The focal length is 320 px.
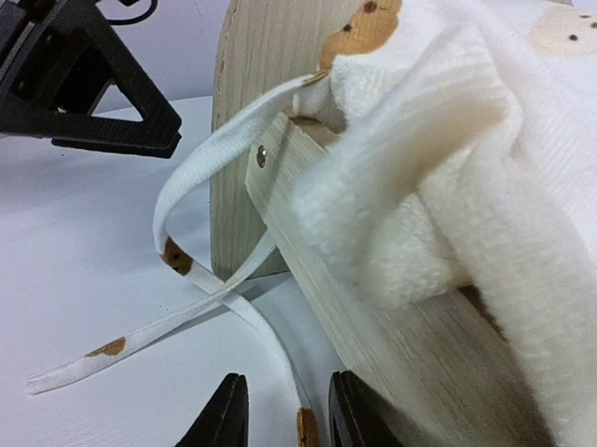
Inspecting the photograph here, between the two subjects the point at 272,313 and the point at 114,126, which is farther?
the point at 272,313

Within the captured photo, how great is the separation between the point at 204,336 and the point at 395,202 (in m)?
0.151

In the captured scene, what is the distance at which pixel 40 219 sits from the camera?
22.0 cm

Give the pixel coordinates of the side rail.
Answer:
(392,354)

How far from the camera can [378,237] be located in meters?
0.060

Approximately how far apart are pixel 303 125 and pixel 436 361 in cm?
7.9

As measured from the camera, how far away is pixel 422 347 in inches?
2.51

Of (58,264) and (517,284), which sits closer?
(517,284)

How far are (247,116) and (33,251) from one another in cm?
21.6

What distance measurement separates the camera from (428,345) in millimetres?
62

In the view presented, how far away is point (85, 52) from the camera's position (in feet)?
0.329

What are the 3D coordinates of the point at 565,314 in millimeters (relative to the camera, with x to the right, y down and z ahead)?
(42, 14, 35)

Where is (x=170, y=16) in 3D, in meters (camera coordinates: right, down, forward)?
(-0.191, -0.327, 0.407)

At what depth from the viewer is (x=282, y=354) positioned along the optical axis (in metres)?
0.169

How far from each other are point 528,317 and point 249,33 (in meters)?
0.132

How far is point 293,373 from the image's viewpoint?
163 millimetres

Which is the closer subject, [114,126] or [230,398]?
[230,398]

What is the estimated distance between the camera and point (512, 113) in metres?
0.047
